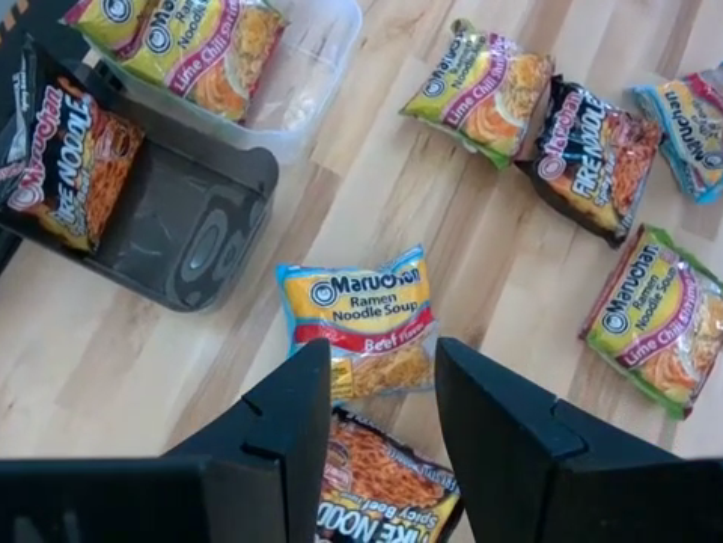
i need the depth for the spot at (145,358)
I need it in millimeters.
It's 398 mm away.

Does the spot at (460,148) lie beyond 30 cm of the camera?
yes

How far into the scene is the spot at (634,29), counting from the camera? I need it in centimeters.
It's 54.1 cm away.

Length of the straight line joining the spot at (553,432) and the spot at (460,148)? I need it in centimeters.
About 44.4 cm.

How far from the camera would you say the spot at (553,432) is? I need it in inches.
It's about 2.6 in away.

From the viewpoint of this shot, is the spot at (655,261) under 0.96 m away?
yes

